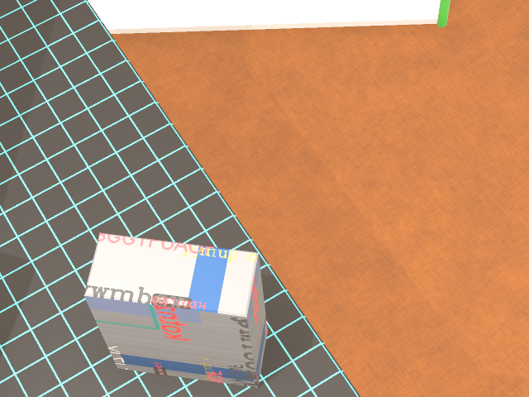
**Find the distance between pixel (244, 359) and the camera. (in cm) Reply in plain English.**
The depth is 51.9cm.

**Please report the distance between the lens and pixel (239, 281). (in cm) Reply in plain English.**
48.0cm.

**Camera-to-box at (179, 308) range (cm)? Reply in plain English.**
I'd say 47.7cm.

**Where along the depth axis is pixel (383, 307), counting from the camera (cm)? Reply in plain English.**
151.5cm from the camera.

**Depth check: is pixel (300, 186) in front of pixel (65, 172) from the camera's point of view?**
no

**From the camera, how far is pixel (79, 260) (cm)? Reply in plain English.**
It's roughly 59.0cm from the lens.

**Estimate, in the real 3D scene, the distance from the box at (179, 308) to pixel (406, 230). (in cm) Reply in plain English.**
Looks like 111.6cm.

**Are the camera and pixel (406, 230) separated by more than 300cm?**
no

